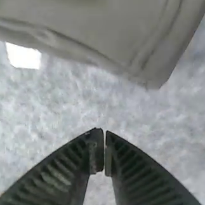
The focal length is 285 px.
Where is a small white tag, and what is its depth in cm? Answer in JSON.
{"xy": [23, 55], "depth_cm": 17.1}
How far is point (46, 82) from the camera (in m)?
0.179
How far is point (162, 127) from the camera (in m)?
0.191
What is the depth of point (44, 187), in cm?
9.3
